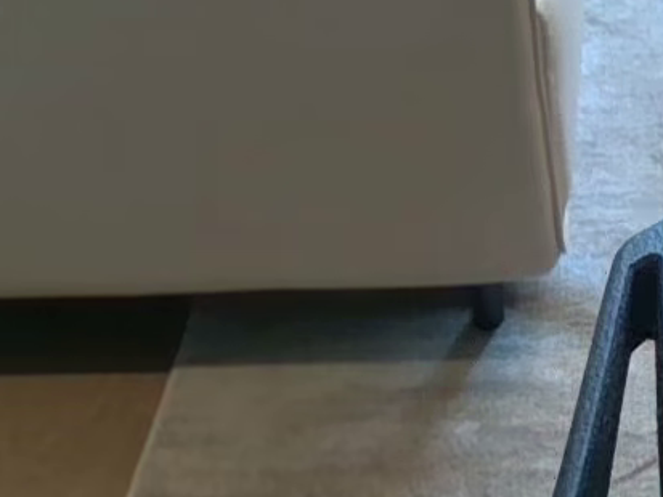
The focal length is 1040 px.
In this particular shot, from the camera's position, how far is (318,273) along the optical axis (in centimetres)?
101.2

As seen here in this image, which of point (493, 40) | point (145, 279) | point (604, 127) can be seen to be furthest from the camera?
point (604, 127)

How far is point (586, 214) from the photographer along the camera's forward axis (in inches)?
47.32

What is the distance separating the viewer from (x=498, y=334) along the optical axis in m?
1.11

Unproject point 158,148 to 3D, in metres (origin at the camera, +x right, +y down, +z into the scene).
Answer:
(-0.135, -0.082, 0.930)

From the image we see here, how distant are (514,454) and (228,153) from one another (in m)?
0.39

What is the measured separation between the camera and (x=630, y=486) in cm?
91.4

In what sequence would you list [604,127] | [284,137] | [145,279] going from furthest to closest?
[604,127]
[145,279]
[284,137]

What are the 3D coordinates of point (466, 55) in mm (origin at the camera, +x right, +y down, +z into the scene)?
(104, -147, 795)

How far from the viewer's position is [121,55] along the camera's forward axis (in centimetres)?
86.5

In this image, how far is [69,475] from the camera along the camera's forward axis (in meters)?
1.14

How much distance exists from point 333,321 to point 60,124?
1.242 ft

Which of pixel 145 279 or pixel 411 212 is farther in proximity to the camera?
pixel 145 279

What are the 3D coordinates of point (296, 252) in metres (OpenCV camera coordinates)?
(-0.027, 0.005, 0.998)

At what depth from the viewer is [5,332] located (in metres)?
1.31

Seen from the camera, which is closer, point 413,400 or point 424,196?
point 424,196

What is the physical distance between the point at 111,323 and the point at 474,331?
1.383 feet

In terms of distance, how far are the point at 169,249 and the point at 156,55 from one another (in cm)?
22.6

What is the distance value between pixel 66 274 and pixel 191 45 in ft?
1.08

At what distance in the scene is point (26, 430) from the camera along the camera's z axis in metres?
1.20

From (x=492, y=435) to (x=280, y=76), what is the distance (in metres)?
0.42

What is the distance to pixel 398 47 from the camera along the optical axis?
0.80 m
